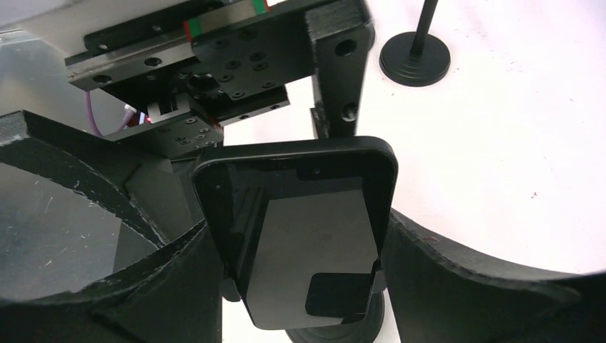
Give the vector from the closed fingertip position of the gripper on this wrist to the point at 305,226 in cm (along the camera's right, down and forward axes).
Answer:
(0.2, 0.2, -3.2)

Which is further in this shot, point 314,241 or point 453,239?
point 453,239

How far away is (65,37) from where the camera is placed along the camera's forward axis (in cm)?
10.3

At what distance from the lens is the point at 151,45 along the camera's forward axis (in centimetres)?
10.9

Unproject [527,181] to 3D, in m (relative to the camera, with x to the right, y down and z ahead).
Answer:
(0.294, 0.010, 0.401)

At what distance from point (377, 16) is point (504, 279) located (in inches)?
23.65

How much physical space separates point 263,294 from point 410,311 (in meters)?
0.07

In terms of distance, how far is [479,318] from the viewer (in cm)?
7.4

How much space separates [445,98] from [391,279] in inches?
16.63

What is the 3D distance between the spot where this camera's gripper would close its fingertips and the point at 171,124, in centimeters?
7.6

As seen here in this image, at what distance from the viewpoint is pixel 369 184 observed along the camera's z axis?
0.350 feet

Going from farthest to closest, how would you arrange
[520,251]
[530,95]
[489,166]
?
[530,95] → [489,166] → [520,251]

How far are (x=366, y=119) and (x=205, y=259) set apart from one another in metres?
0.40

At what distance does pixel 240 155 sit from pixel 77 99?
1.962 ft

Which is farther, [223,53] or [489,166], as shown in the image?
[489,166]

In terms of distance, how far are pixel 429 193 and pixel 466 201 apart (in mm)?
46

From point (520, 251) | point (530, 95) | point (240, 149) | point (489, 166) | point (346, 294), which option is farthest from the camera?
point (530, 95)

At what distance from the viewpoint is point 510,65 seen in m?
0.49

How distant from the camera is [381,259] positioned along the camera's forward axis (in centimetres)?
13.7

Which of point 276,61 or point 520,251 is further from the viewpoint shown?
point 520,251

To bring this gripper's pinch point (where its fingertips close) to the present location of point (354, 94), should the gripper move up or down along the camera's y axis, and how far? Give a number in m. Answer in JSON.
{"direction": "up", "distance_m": 0.050}

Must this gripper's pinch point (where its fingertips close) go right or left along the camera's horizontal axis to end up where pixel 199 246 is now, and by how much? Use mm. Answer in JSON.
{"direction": "left", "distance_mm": 32}

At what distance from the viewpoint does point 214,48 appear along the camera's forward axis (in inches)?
4.24

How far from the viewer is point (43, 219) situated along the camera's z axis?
0.44 m

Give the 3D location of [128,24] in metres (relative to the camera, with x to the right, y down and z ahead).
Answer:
(-0.059, -0.051, 0.103)

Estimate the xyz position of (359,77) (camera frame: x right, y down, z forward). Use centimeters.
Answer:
(2.2, -3.7, 11.9)

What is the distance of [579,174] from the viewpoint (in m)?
0.40
